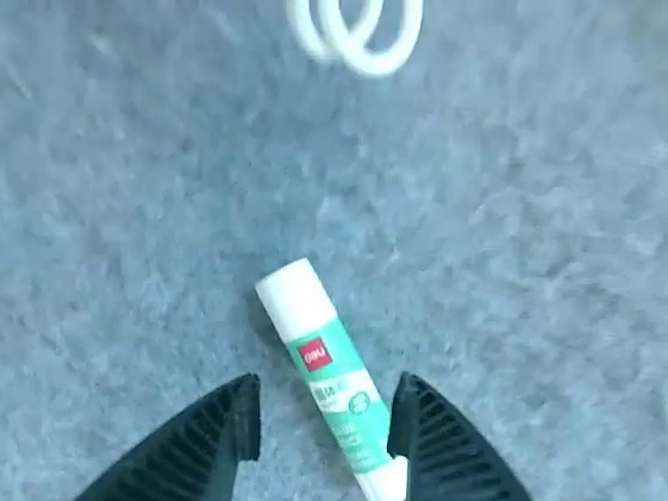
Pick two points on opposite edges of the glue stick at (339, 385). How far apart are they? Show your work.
Physical size ≈ 1.9 cm
Edge pixels: (314, 399), (366, 371)
Apparent size = √((366 - 314)² + (399 - 371)²) = 59 px
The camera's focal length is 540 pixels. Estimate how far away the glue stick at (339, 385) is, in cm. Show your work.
Depth = focal length · physical size / apparent size = 540 · 1.9 / 59 = 17.4 cm
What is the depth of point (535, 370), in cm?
18.4
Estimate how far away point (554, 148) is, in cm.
18.8
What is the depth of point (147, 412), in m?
0.183
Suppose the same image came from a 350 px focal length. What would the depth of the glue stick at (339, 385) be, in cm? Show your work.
Depth = focal length · physical size / apparent size = 350 · 1.9 / 59 = 11.3 cm
